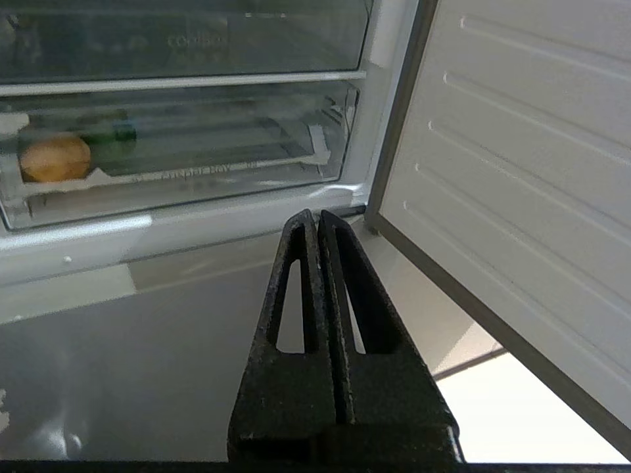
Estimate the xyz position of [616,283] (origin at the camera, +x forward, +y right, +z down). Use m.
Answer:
(0.342, 0.230, 0.036)

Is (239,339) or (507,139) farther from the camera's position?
(239,339)

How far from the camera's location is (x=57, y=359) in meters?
0.446

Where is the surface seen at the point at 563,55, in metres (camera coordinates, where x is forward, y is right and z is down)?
(0.338, 0.189, -0.139)

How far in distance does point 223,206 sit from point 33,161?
204mm

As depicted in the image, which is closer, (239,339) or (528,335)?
(528,335)

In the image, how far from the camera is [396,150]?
0.485 meters

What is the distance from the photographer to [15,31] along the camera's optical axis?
32.8 centimetres

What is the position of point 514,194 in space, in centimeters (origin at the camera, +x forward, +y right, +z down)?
(39.1, 17.6, -3.8)

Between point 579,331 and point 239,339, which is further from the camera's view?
point 239,339

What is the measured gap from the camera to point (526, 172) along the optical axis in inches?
14.94

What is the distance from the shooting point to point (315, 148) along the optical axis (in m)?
0.558

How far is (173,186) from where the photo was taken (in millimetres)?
489

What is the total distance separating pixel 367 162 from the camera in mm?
525

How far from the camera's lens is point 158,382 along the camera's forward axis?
1.810 feet

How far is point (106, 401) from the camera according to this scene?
1.730ft

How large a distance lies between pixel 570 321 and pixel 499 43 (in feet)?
0.808

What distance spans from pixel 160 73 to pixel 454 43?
0.281 m

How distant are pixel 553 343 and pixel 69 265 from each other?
491 millimetres

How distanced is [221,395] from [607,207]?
1.820 feet

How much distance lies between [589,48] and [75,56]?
16.39 inches
